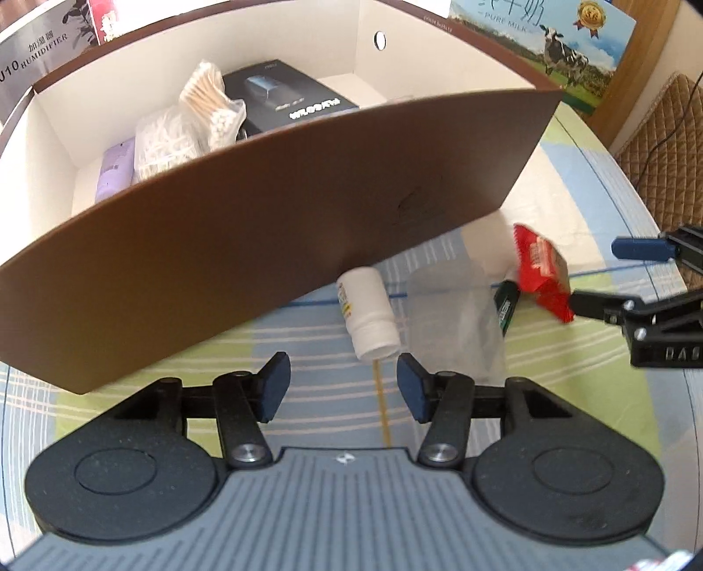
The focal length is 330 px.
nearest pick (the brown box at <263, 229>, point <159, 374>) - The brown box at <263, 229>
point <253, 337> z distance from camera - 7.3 inches
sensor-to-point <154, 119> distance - 9.6 inches
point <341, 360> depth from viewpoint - 7.1 inches
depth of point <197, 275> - 4.9 inches
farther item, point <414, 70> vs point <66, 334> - Point <414, 70>
